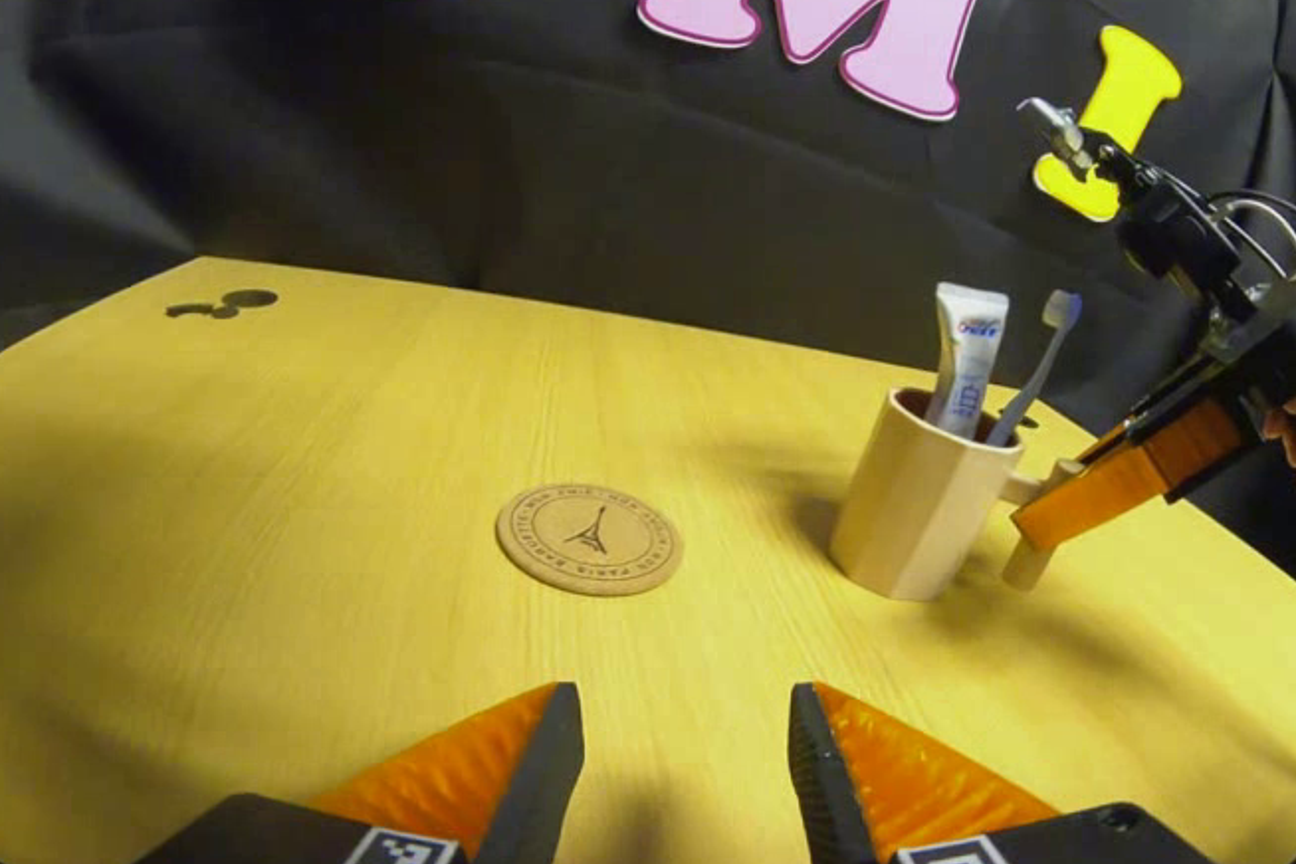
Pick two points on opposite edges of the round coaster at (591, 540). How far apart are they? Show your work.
Physical size: about 9.0 cm
Opposite edges: (500, 518), (677, 562)
Size in the image = sqrt((677 - 500)^2 + (562 - 518)^2) = 182 px
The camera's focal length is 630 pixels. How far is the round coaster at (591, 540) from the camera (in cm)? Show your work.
Depth = focal length * physical size / size in the image = 630 * 9.0 / 182 = 31.2 cm
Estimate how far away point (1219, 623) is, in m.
0.352
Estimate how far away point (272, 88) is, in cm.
42.0
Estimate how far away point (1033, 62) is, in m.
0.547
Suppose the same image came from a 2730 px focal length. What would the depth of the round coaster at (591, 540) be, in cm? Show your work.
Depth = focal length * physical size / size in the image = 2730 * 9.0 / 182 = 135.0 cm
